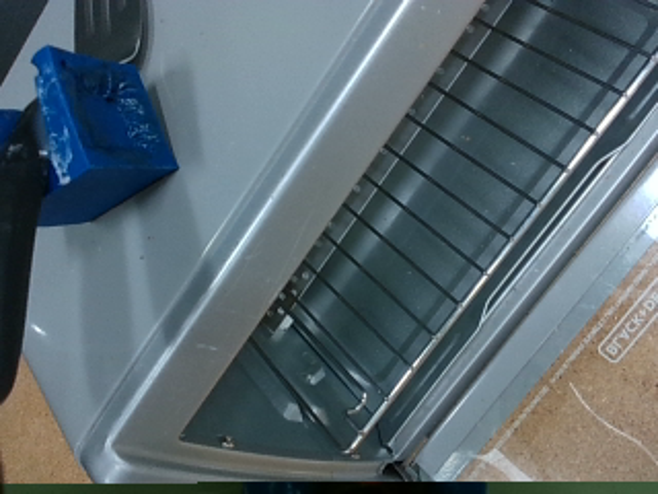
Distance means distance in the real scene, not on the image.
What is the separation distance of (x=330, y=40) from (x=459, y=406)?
21.1cm

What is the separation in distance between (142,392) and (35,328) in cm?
6.6

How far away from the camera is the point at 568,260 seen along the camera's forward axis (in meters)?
0.31

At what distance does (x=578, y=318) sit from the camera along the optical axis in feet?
1.02

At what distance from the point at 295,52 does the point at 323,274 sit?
207 millimetres

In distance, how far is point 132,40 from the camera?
0.799 feet

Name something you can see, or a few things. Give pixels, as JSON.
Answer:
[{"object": "bare wire rack", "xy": [443, 227]}]

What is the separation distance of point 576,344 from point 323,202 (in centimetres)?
17.7

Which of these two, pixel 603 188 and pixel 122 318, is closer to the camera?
pixel 122 318

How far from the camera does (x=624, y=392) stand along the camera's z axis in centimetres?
35.4

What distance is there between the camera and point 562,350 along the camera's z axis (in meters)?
0.31

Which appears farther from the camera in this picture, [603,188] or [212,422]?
[603,188]

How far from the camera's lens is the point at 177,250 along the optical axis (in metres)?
0.21

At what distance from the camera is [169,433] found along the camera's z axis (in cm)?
22.1

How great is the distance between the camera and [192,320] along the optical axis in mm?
207

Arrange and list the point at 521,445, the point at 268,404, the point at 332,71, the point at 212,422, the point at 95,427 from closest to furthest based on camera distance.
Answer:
the point at 332,71
the point at 95,427
the point at 212,422
the point at 268,404
the point at 521,445

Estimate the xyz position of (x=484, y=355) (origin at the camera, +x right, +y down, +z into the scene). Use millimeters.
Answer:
(74, 55, 320)

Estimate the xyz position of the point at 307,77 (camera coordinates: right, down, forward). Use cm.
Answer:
(-1.0, -5.2, 19.5)
